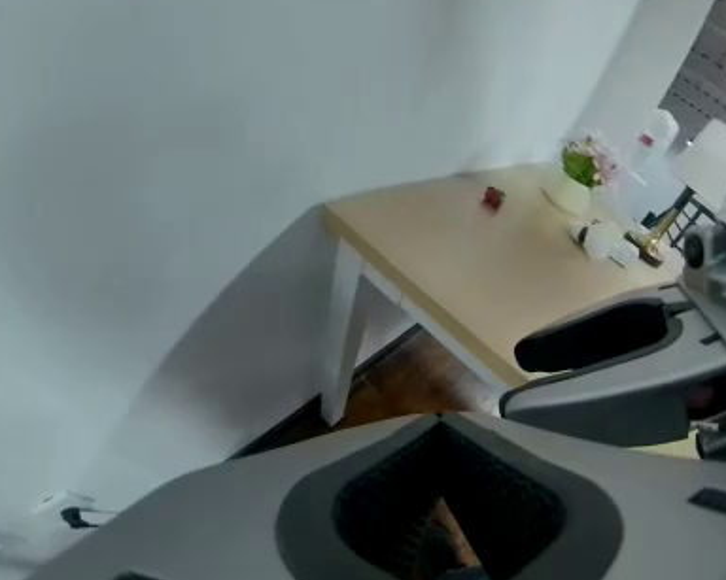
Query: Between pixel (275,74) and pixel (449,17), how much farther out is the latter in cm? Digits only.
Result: 3.9
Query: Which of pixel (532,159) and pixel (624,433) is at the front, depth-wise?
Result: pixel (624,433)
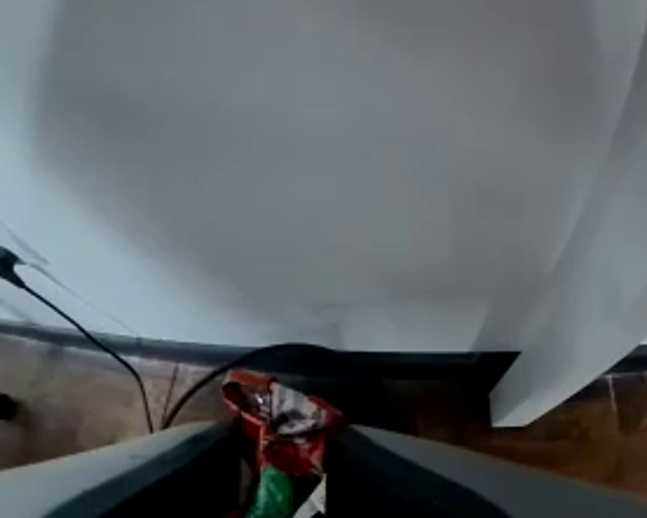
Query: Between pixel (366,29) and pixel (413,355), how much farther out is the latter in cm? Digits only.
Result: 31.5
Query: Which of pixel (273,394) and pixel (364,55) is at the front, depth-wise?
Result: pixel (273,394)
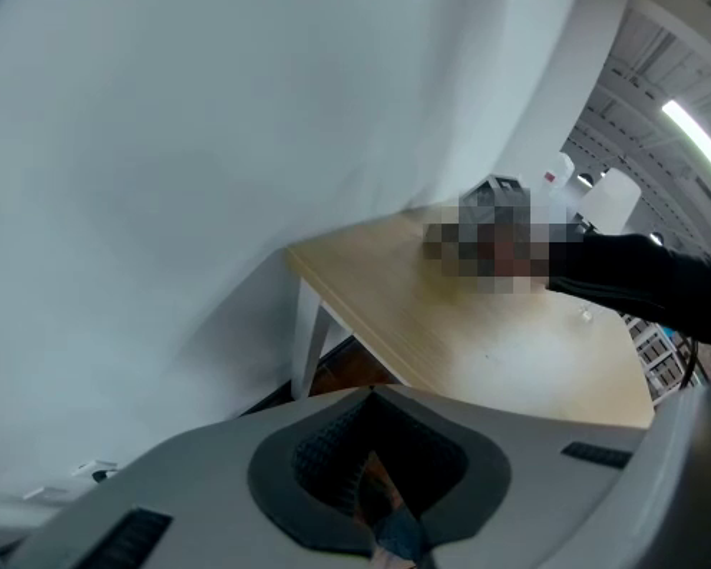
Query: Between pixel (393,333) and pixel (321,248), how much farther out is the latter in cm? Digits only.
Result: 7.1
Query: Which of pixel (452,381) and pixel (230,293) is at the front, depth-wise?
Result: pixel (452,381)
